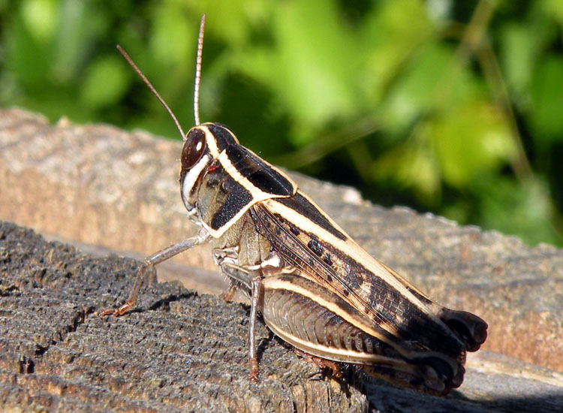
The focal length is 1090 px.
From the lens, the insect near (x=307, y=267) is about 8 cm away.
Along its longest axis, the insect near (x=307, y=267) measures 4 cm.
